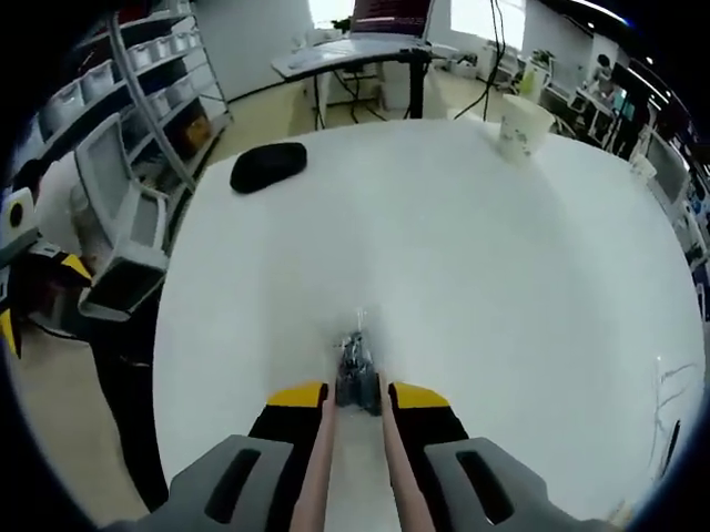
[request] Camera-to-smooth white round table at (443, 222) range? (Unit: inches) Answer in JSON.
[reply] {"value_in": 7.8}
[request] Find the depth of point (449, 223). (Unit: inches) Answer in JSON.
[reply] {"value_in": 7.8}
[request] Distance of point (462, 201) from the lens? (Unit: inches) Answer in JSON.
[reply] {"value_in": 8.3}
